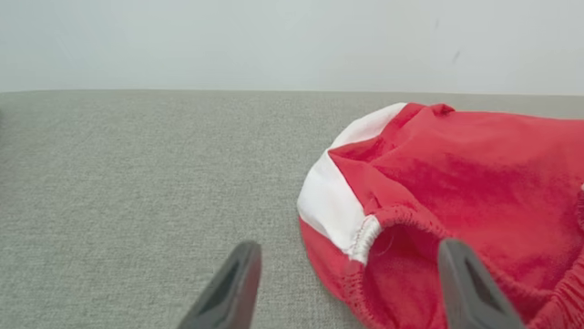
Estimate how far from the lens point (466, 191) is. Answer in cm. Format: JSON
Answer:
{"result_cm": 24.0}
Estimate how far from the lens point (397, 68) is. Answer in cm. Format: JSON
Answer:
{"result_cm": 60.1}
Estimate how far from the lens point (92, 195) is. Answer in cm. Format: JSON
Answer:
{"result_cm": 28.0}
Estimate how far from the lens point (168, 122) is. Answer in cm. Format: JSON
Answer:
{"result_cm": 37.4}
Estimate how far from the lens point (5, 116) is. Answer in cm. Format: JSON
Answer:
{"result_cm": 40.5}
